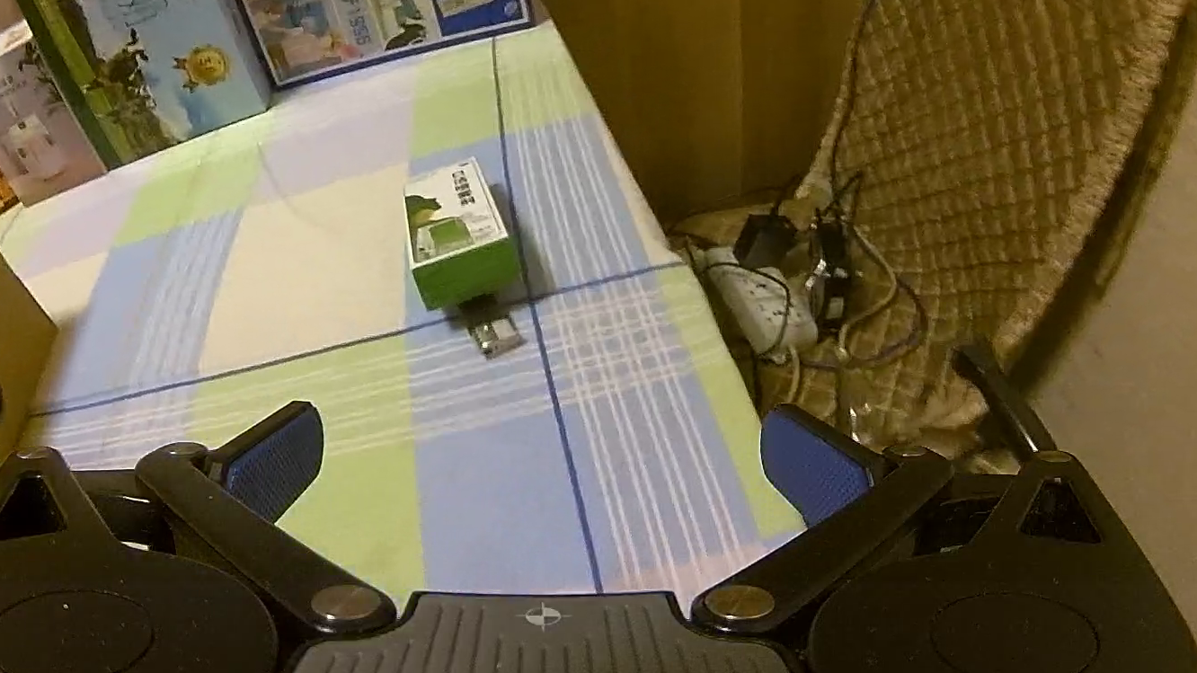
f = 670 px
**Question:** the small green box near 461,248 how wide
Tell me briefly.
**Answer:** 5.5 cm, roughly.

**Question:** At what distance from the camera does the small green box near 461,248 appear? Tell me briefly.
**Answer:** 36.0 cm from the camera.

